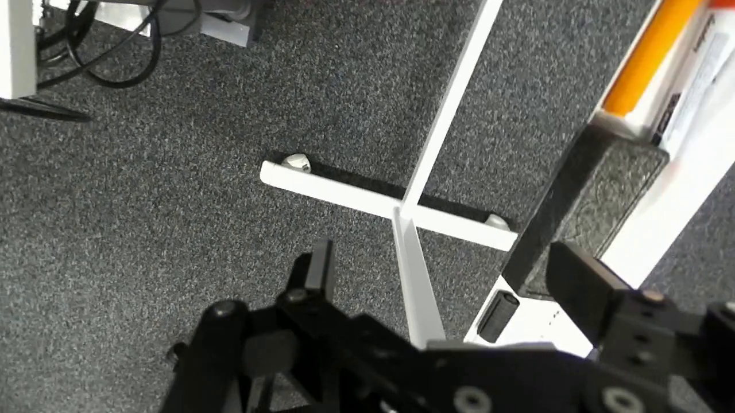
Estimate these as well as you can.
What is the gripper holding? Nothing that can be seen
the carpet located at (143, 229) vs the surface at (676, 170), which is further away carpet located at (143, 229)
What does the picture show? A black gripper is seen above a grey carpeted floor, with a white stand's base below and a whiteboard eraser and markers on a white tray to the right.
Depth estimate for the spot located at (654, 224), please. [cm] Leave out the unit. 27.8
Taking the surface at (612, 261) as the reference, how far behind it is the surface at (225, 96) in depth? [cm] Leave out the unit. 72.1
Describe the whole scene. The camera looks down past a black gripper at a speckled grey carpet, where a white metal frame with a crossbar foot stands. On the right, a white ledge holds a dark eraser-like block, an orange item and a white pen-like item. Black cables hang in the top left corner.
